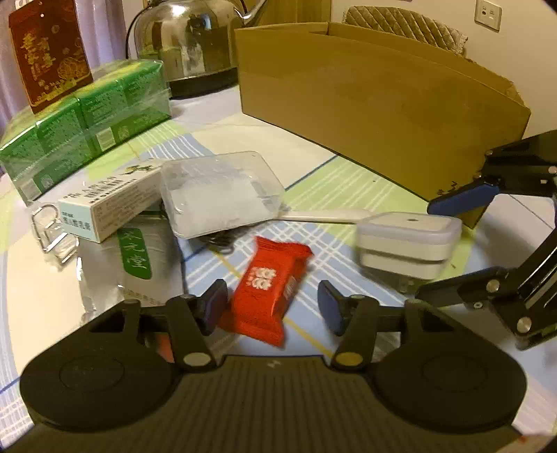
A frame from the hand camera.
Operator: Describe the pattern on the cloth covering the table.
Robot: Stripes, including blue and green ones
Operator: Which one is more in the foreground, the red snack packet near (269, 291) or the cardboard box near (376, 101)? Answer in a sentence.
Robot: The closer one is the red snack packet.
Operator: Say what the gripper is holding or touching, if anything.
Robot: The gripper's fingers are on either side of a small red packet, though it isn't clear whether they are touching it.
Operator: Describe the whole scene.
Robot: A black gripper reaches over a table covered with a light cloth, with a small red packet between its fingers. Several packages and other items sit on the left, including a green box, and a large open brown cardboard box stands at the back right. Part of another black mechanical device shows at the right edge.
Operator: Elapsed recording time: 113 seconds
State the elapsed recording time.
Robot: The elapsed recording time is 113 seconds.
